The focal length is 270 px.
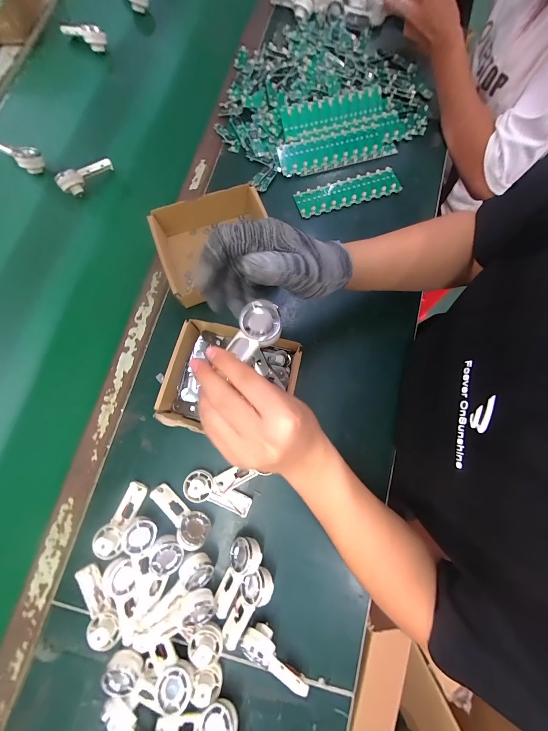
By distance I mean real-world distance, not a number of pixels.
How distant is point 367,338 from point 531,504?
0.844ft

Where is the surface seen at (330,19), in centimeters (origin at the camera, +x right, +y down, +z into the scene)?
(10.6, -64.7, 50.8)

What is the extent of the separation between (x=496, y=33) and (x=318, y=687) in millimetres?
1026

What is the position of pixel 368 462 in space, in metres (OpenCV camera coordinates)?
(0.128, 0.131, 0.370)

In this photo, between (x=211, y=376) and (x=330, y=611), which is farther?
(x=330, y=611)

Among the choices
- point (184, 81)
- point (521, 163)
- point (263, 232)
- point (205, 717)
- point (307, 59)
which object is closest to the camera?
point (263, 232)

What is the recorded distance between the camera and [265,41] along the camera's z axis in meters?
0.501

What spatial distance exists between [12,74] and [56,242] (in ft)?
1.072

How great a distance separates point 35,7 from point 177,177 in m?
0.334

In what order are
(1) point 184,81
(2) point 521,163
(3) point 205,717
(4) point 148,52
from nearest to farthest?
(3) point 205,717 → (2) point 521,163 → (4) point 148,52 → (1) point 184,81

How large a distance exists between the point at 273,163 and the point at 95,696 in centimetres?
79.7

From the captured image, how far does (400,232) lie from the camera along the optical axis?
33.3 cm

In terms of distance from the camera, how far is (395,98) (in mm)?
506

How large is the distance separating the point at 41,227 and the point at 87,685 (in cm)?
68.3

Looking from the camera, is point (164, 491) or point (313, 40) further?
point (313, 40)

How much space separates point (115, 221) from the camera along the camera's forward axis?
1.692ft

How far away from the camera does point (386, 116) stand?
19.12 inches

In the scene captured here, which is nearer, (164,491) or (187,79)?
(164,491)

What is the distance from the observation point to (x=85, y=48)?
513mm

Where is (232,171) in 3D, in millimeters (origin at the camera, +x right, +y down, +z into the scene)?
(-73, -340, 477)

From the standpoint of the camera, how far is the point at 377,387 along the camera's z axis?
38.9 cm

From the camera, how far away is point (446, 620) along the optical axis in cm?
24.7

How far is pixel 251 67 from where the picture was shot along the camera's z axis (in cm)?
49.0
